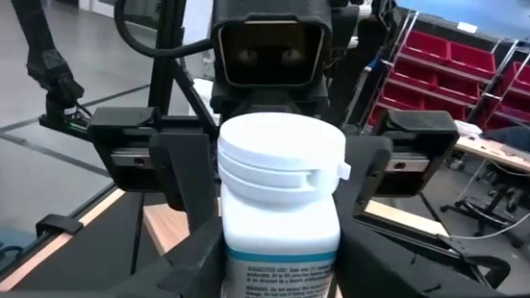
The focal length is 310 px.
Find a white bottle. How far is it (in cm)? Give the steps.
Location: (284, 167)
Opposite edges: (223, 229), (339, 229)
Size in pixels = 339 − 223 = 116 px
Physical size ≈ 3.3 cm
Depth = focal length × physical size ÷ size in pixels = 310 × 3.3 ÷ 116 = 8.8 cm
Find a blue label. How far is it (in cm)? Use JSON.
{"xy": [245, 256], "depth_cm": 8.6}
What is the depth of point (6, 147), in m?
2.04
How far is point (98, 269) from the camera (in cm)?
42.1
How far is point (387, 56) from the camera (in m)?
3.73
